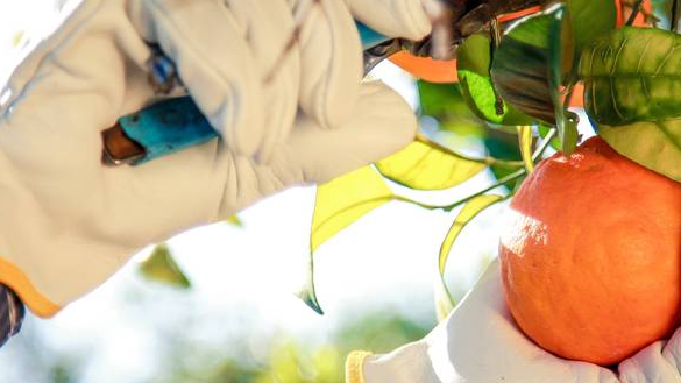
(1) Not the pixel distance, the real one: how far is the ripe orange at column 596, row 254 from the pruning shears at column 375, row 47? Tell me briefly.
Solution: Approximately 4.8 inches.
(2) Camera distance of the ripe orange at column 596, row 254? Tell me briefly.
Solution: I'd say 27.1 inches.
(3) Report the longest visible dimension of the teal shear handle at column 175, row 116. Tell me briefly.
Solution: Probably 4.4 inches.
